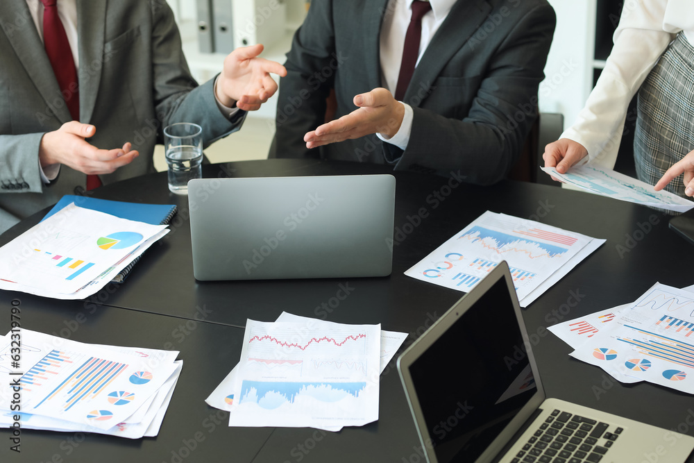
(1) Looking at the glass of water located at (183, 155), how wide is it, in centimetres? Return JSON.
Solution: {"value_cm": 6.8}
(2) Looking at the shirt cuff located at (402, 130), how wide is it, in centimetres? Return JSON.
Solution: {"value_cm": 7.9}
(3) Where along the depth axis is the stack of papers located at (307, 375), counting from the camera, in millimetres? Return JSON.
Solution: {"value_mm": 1309}
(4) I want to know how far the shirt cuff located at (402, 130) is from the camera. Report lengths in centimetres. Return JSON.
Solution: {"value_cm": 183.8}
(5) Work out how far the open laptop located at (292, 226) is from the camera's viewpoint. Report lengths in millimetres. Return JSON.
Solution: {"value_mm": 1488}
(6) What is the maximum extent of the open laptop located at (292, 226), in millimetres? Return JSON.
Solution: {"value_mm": 306}
